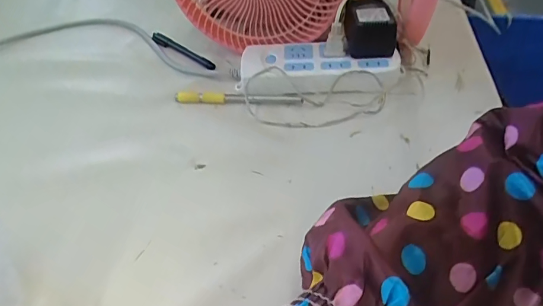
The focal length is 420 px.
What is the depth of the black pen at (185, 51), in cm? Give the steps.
Opposite edges: (152, 35), (215, 69)
Real size across the line of sight ≈ 9.8 cm
Size in pixels = √((215 − 152)² + (69 − 35)²) = 72 px
Depth = focal length × real size ÷ size in pixels = 420 × 9.8 ÷ 72 = 57.2 cm
